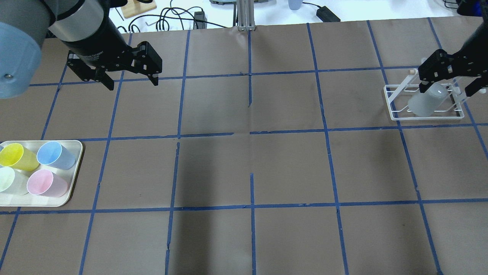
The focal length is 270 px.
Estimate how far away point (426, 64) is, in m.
0.489
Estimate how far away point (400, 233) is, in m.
0.739
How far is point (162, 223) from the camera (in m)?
0.779
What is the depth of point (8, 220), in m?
0.803
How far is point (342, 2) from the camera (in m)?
1.216
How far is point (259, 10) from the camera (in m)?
1.224
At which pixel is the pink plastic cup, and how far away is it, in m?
(41, 182), 0.811 m
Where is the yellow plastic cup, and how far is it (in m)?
(13, 155), 0.845 m
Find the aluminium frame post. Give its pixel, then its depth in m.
(245, 8), 0.971 m
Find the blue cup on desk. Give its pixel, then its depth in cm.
(294, 5), 118.5 cm
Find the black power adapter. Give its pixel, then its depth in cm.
(325, 15), 115.5 cm
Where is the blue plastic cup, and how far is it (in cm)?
(52, 153), 84.9 cm
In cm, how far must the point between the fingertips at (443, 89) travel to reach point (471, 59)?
12.4
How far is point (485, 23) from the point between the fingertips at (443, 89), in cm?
16.3
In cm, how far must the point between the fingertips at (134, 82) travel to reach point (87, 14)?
20.1
